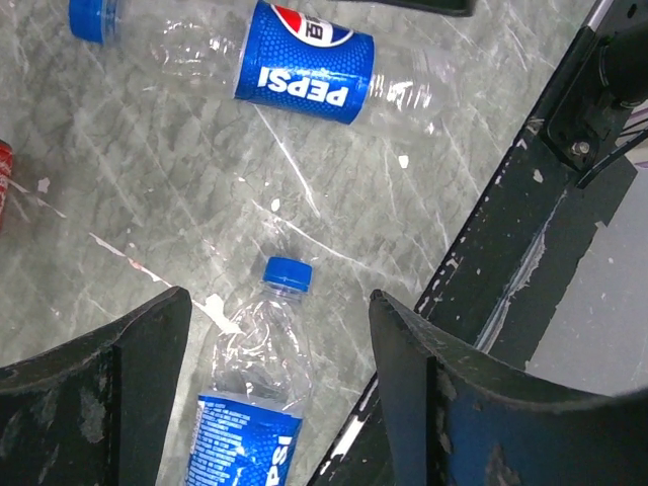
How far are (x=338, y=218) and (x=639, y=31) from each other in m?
0.292

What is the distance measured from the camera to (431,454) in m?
0.082

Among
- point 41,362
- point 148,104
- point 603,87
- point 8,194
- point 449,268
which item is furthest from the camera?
point 603,87

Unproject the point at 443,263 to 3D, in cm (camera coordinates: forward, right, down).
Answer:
(35.1, 9.4, 1.6)

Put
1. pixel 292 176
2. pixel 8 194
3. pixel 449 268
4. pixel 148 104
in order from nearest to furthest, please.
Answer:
pixel 8 194
pixel 148 104
pixel 292 176
pixel 449 268

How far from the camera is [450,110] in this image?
35.1 centimetres

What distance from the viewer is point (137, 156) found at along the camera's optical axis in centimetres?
26.6

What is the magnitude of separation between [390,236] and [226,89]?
156 millimetres

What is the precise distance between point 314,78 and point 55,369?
0.215 metres

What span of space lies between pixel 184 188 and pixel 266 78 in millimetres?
87

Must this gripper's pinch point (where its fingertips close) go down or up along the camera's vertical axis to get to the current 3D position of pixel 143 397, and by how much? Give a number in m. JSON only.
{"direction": "down", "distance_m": 0.019}

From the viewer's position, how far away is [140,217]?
26.6 centimetres

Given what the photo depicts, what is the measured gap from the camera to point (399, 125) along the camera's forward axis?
0.334 metres

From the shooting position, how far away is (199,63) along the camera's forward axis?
27.9 cm

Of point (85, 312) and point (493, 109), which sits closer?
point (85, 312)

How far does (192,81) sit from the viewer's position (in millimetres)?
278

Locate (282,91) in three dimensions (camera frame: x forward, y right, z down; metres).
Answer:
(0.254, -0.024, -0.088)

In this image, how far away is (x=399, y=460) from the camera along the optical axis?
0.108 metres

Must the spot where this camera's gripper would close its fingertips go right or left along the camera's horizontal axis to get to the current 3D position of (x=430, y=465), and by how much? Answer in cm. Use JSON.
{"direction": "right", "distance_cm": 3.5}

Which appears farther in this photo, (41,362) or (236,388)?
(236,388)

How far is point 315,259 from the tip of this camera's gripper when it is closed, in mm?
162

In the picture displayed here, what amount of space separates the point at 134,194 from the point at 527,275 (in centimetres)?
31.3

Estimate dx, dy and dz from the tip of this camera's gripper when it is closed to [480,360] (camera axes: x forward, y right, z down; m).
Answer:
(-0.060, 0.047, 0.005)

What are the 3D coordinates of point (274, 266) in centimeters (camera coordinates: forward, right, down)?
(27.4, -3.1, 1.5)

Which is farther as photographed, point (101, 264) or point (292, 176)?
point (292, 176)

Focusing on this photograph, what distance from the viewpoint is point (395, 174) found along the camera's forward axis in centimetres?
33.3

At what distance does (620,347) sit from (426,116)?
28.5 cm
